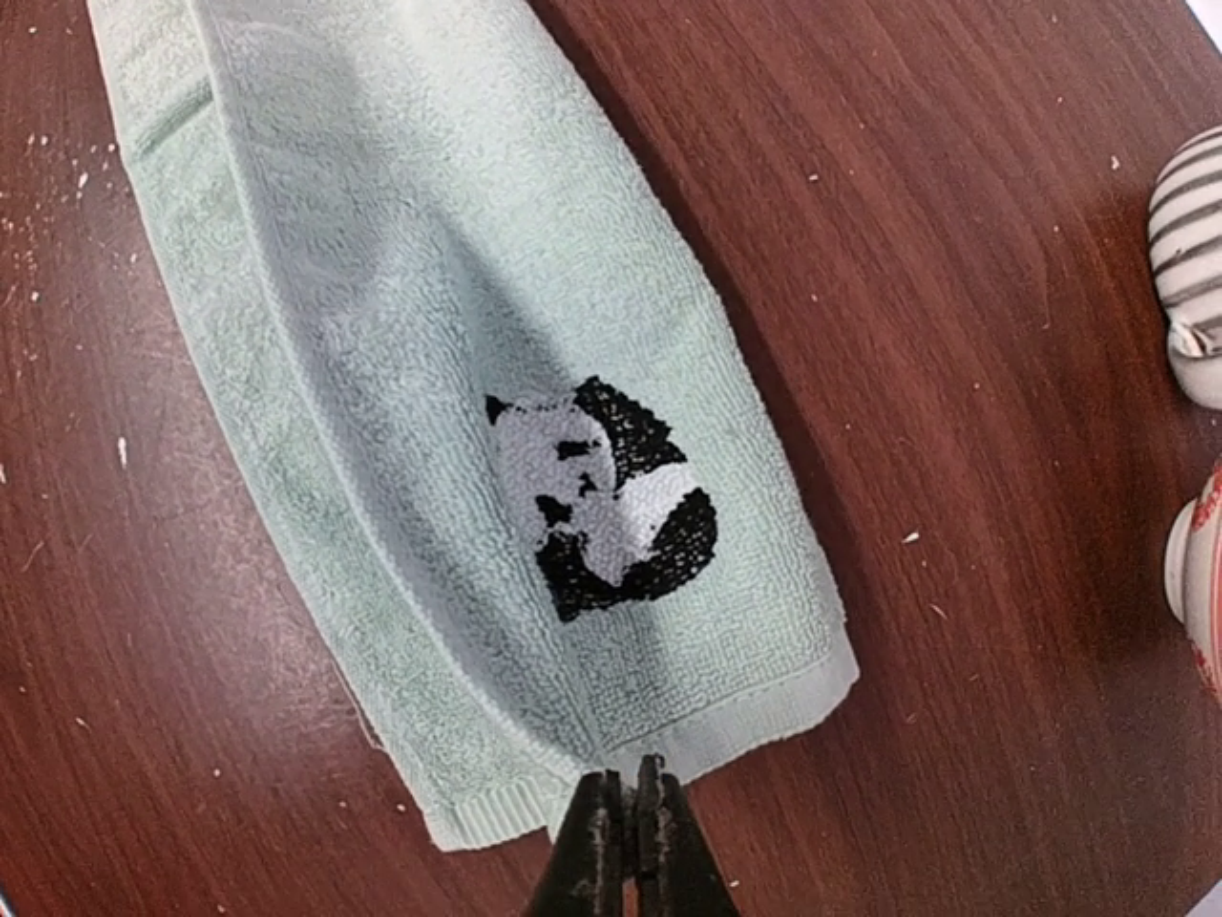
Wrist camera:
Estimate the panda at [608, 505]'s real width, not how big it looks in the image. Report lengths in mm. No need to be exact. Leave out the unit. 40
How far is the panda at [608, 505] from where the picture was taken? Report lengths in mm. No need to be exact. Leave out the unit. 145
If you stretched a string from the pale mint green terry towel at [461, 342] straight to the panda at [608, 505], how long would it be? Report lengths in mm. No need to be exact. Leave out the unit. 49
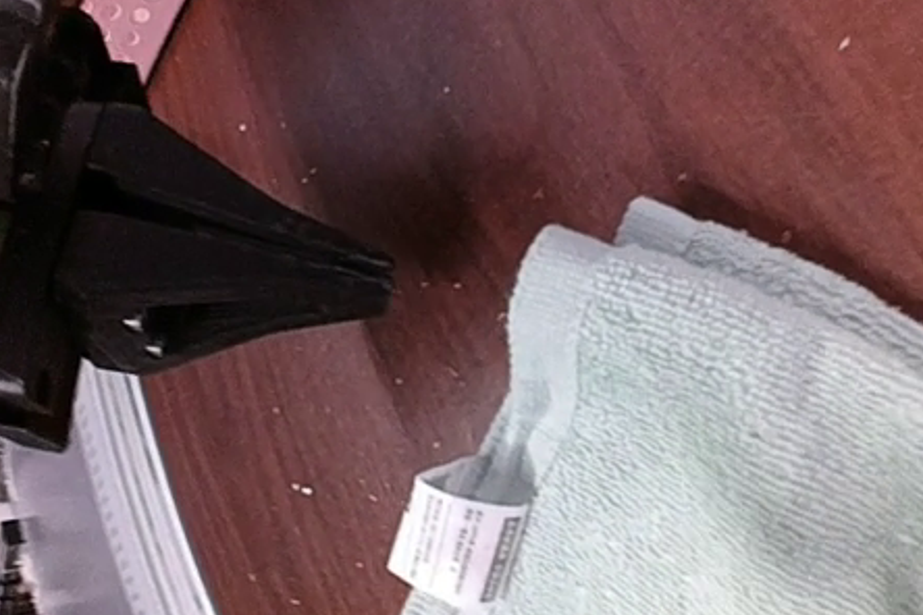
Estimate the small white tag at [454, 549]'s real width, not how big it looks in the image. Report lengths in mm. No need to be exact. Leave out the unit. 25
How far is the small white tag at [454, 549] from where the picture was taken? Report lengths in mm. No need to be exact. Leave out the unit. 143
